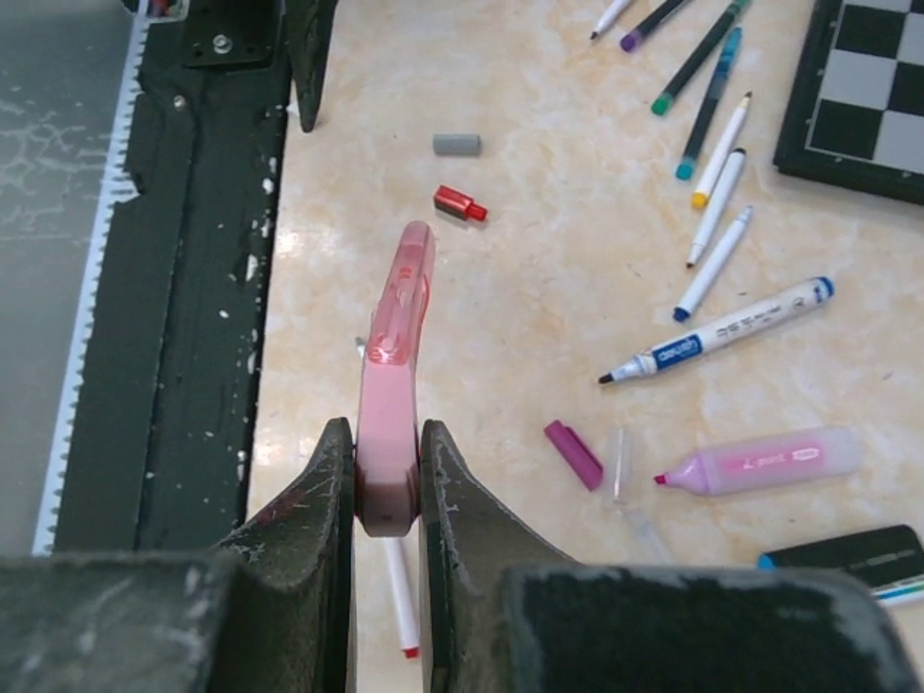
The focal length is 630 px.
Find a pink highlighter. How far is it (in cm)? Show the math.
Location: (817, 454)
Edge pixels: (656, 482), (858, 446)
Apparent span = √((858 - 656)² + (482 - 446)²) = 205 px
True span ≈ 10.6 cm
Distance from the camera = focal length × true span / apparent span = 630 × 10.6 / 205 = 32.6 cm
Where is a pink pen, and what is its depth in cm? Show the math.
Location: (387, 425)
Edge pixels: (361, 376), (413, 380)
Apparent span = √((413 - 361)² + (380 - 376)²) = 52 px
True span ≈ 1.2 cm
Distance from the camera = focal length × true span / apparent span = 630 × 1.2 / 52 = 14.5 cm
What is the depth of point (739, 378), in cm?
35.0
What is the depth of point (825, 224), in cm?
36.7
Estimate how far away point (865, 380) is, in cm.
34.0
